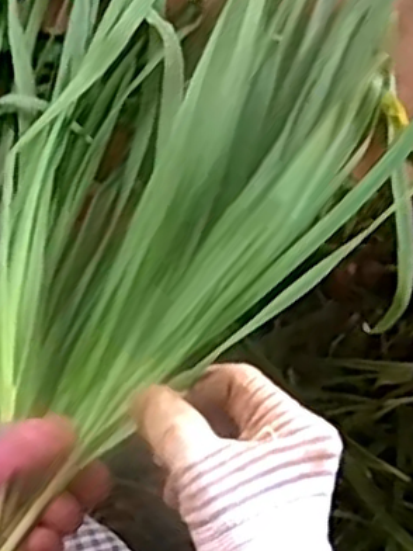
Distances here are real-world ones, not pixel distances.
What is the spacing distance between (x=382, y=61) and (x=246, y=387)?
0.680ft

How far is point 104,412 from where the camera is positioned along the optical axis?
1.351 ft

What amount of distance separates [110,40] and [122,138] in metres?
0.051

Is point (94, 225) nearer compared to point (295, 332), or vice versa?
point (94, 225)

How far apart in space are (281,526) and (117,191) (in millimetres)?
203

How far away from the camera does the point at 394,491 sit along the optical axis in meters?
0.648

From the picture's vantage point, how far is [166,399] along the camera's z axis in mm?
375

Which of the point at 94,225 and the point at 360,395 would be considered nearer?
the point at 94,225

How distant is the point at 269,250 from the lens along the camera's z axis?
44.6cm

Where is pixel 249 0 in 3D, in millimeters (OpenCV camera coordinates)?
(23, -144, 475)

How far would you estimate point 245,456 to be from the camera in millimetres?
359

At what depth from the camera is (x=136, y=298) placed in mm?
434

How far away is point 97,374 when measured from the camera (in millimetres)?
424

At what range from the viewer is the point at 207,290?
0.433 metres

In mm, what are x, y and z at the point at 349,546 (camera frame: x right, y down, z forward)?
(107, 202, 658)

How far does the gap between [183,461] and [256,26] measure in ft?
0.793

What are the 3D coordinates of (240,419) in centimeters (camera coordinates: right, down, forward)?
(1.5, 6.2, 37.9)

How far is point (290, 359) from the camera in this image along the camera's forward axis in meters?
0.690

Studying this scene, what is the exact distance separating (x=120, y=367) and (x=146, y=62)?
177 mm

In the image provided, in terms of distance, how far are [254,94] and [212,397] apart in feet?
0.603

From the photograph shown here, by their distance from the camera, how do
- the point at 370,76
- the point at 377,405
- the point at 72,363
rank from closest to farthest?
the point at 72,363, the point at 370,76, the point at 377,405

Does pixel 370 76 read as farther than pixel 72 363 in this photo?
Yes

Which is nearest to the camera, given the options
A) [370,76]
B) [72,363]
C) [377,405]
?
[72,363]
